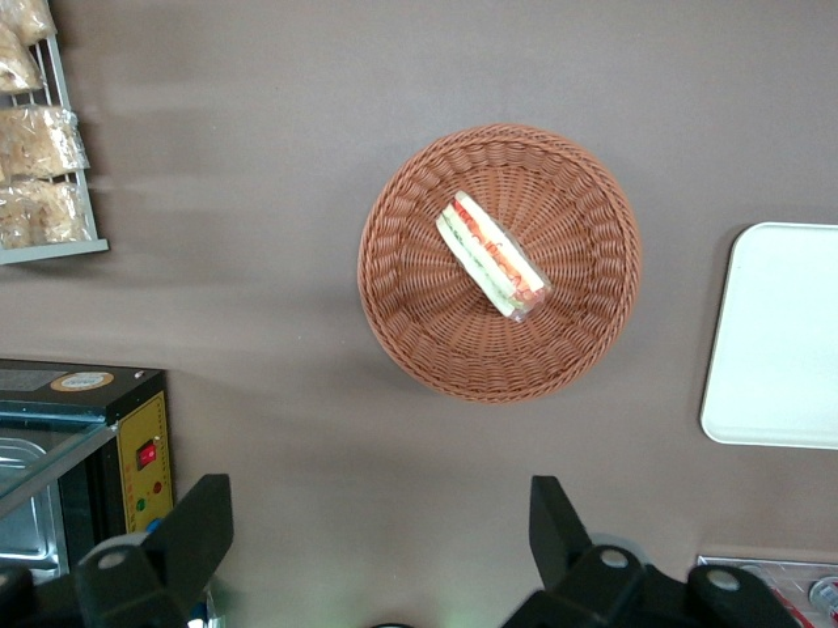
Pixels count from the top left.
which is narrower irl: the round reddish-brown wicker basket located at (393,301) or the sandwich?
The sandwich

The cream-white tray located at (786,340) is the destination. Which way should the round reddish-brown wicker basket located at (393,301) be pushed: left or right?
Right

Direction check: does moving the sandwich to the cream-white tray located at (786,340) mean going left or right in the image?
Right

